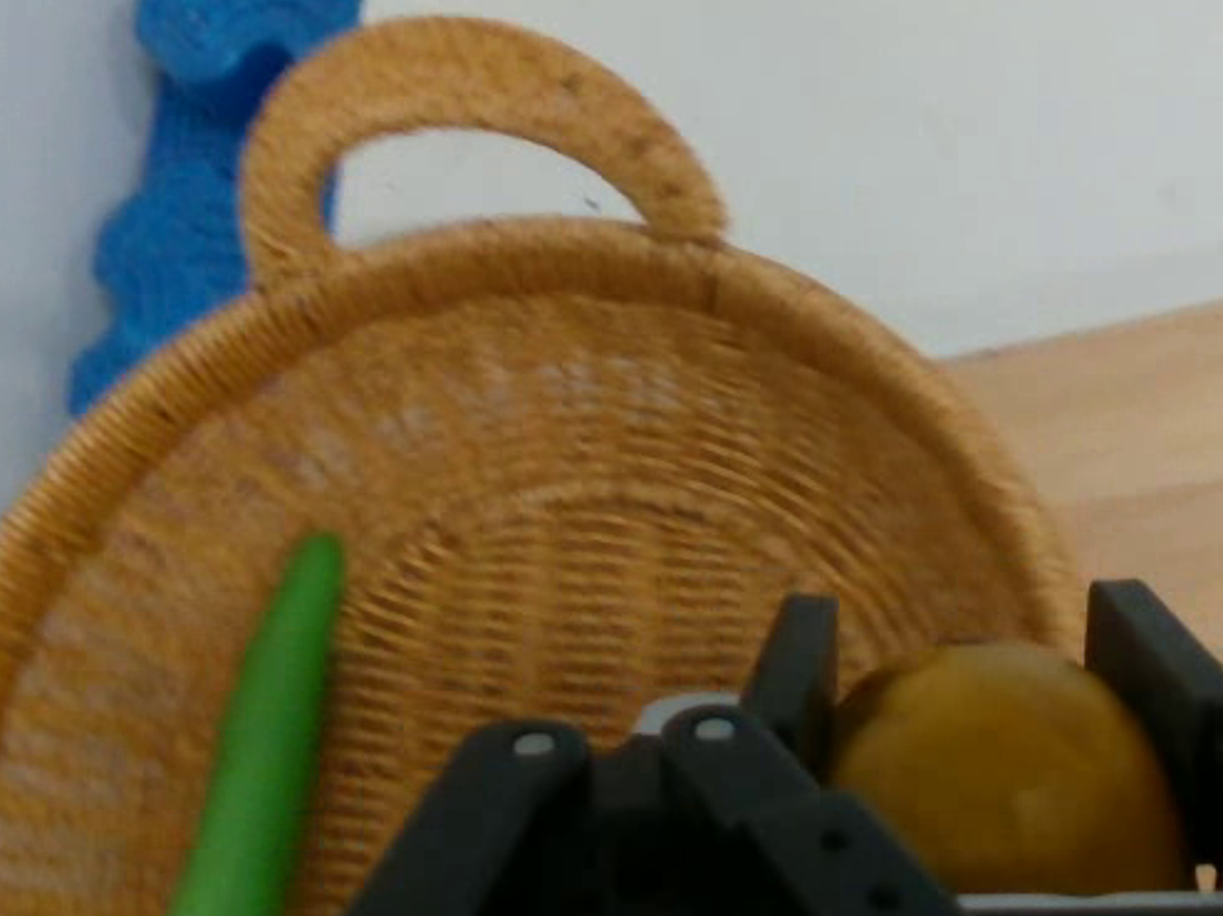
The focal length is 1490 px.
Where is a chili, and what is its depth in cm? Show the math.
Position in the image: (241, 840)
Edge pixels: (207, 806), (304, 836)
Size in pixels = √((304 - 207)² + (836 - 806)²) = 102 px
Actual size ≈ 2.4 cm
Depth = focal length × actual size / size in pixels = 1490 × 2.4 / 102 = 35.1 cm
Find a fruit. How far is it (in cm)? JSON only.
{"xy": [1006, 773], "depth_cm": 15.7}
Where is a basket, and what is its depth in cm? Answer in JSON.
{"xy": [545, 518], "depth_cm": 38.7}
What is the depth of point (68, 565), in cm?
35.6
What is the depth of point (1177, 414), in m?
0.36
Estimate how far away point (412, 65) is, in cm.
29.6
